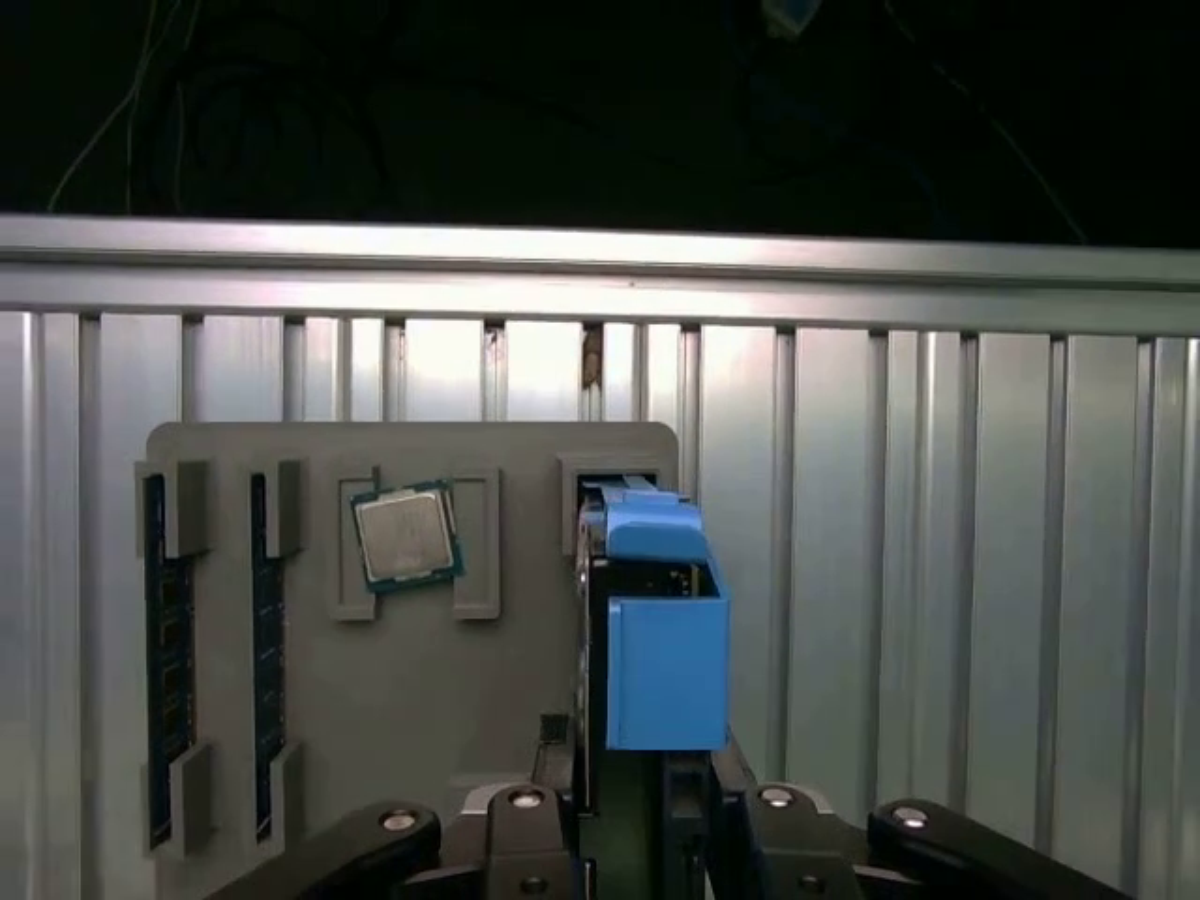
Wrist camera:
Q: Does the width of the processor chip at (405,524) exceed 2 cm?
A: yep
